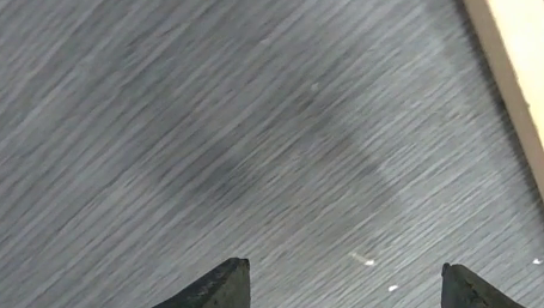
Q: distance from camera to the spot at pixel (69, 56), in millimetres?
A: 157 mm.
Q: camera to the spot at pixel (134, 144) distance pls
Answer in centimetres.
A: 16.5 cm.
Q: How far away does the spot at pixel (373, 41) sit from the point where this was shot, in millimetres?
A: 154 mm.
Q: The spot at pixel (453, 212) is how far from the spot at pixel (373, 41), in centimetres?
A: 6.5 cm.
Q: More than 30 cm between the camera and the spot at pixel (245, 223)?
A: No.
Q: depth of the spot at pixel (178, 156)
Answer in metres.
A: 0.166 m.
